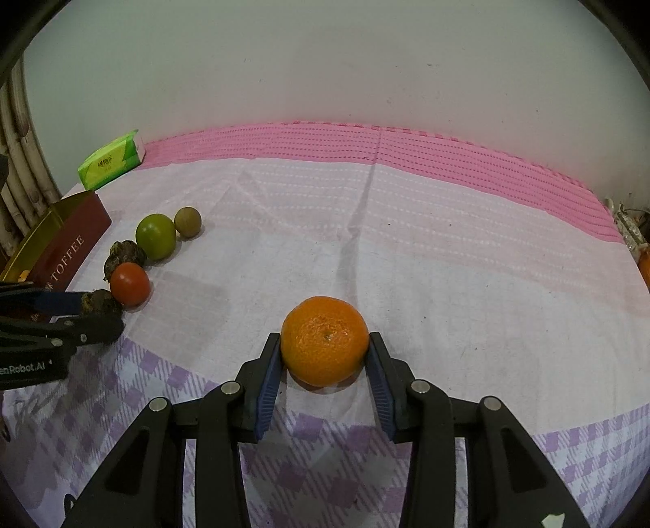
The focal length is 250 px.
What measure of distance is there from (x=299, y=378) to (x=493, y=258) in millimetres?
164

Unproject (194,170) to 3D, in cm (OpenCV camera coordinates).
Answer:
(-16.8, -13.6, 27.3)

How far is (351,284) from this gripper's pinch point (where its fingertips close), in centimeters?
4.1

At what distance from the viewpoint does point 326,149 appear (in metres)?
0.283

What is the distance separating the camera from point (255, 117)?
36.7 cm

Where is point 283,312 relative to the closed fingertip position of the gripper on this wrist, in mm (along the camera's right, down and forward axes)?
(-24, -15, 11)

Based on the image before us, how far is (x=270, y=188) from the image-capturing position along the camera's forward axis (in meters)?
0.227

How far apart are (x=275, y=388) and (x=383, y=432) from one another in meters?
0.053

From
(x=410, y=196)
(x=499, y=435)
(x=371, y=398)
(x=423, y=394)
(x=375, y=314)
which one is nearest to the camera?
(x=499, y=435)

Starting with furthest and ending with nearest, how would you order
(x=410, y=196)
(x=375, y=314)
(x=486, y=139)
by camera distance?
(x=486, y=139) > (x=410, y=196) > (x=375, y=314)

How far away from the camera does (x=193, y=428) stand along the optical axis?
0.204ft

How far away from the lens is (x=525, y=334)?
0.120m

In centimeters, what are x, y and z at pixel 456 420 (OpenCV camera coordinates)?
(4.3, 4.7, 6.3)

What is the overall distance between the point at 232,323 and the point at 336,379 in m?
0.070

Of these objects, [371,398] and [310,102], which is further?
[310,102]

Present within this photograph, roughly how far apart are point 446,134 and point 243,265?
1.200ft

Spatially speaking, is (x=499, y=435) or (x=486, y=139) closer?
(x=499, y=435)

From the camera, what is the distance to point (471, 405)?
0.069 m

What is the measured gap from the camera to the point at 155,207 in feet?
0.739

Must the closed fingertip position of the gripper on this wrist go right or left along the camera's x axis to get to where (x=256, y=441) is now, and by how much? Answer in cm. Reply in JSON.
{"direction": "left", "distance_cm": 2.2}

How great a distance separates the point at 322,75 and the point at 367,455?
438 millimetres

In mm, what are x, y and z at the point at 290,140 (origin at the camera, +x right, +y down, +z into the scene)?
(-47, -185, 307)

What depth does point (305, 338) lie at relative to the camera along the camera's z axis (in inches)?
3.99

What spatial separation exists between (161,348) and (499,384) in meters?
0.197

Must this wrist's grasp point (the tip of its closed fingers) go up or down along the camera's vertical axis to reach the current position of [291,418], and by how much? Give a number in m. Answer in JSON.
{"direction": "down", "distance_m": 0.030}

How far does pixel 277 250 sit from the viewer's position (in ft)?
0.566

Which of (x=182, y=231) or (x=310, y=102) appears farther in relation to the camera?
(x=310, y=102)
